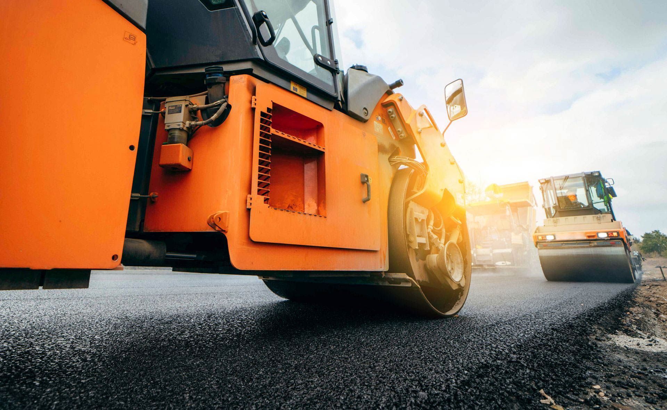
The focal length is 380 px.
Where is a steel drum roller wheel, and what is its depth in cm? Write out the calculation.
Pixel: (400, 263)
Edge pixels: (273, 291), (469, 259)
Span in pixels = sqrt((469 - 273)**2 + (291 - 259)**2) = 199 px
Physical span ~ 144.6 cm
Distance from the camera = focal length * physical span / span in pixels = 380 * 144.6 / 199 = 276.1 cm
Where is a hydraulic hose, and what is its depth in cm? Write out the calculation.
Pixel: (209, 119)
Edge pixels: (188, 126), (226, 107)
Span in pixels = sqrt((226 - 188)**2 + (126 - 107)**2) = 42 px
Physical span ~ 19.4 cm
Distance from the camera = focal length * physical span / span in pixels = 380 * 19.4 / 42 = 175.5 cm
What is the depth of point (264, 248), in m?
1.793
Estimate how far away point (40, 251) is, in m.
1.375
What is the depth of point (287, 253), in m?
1.881
